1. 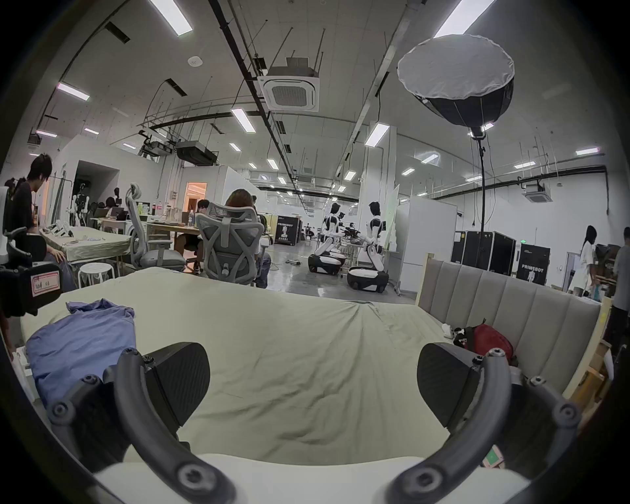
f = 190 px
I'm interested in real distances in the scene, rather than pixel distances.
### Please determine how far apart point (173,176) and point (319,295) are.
7.37 m.

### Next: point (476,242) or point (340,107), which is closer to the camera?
Point (476,242).

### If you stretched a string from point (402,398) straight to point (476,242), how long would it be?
4.30 m.

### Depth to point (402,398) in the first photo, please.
0.37 m.

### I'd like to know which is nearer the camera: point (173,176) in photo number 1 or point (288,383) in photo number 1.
Point (288,383) in photo number 1.

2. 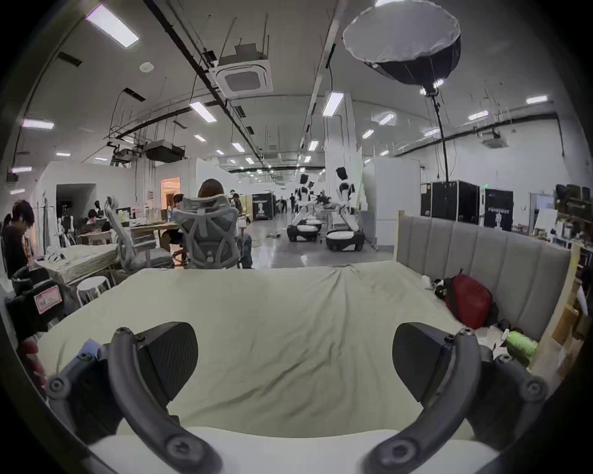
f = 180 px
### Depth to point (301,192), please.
3.72 m.

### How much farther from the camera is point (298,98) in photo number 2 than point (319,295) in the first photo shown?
2.65 m.

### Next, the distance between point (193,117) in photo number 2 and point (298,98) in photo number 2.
4.10 m.

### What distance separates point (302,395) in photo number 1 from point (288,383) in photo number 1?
0.05 m.

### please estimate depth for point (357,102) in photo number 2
5.19 m.

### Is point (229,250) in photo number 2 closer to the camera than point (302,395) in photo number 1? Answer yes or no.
No.

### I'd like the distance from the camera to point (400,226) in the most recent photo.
1.08 m.

